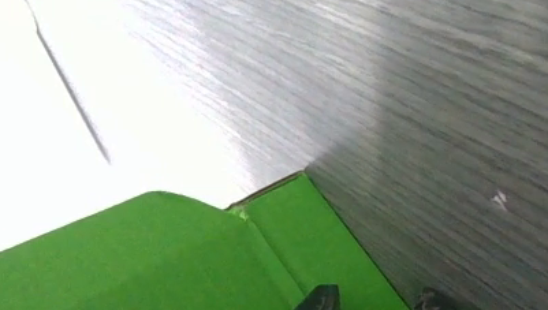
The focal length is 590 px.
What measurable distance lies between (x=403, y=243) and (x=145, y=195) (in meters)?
0.07

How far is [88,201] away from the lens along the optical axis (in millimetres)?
584

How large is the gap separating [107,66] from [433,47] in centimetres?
26.7

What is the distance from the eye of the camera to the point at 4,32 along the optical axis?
1.558 feet

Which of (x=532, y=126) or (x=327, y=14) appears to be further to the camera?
(x=327, y=14)

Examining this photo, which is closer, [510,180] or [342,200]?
[510,180]

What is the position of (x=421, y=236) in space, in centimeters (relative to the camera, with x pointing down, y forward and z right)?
(1.8, 13.0, 3.3)

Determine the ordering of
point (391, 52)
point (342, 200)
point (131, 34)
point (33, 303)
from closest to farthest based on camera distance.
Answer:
point (391, 52) < point (33, 303) < point (342, 200) < point (131, 34)

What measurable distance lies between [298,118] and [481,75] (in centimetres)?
7.3

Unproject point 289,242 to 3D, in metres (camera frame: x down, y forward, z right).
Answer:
(0.024, 0.161, 0.004)

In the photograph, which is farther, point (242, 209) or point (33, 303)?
point (242, 209)

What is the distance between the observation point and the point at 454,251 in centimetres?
12.0

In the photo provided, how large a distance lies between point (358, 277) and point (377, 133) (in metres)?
0.05

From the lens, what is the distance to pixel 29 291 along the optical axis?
13.9 centimetres

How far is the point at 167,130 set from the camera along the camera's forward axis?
0.30 meters

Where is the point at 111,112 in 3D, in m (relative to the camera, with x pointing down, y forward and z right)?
(-0.026, 0.409, -0.101)

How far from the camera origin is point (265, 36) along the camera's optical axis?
14.7 cm

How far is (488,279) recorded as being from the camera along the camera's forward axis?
113mm

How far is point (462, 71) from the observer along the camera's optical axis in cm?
9.1

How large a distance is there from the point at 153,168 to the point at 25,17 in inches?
6.50

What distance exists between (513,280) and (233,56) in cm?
10.1

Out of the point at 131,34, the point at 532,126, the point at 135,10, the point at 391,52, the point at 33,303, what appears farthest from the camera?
the point at 131,34

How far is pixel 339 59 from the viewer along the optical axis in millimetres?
122
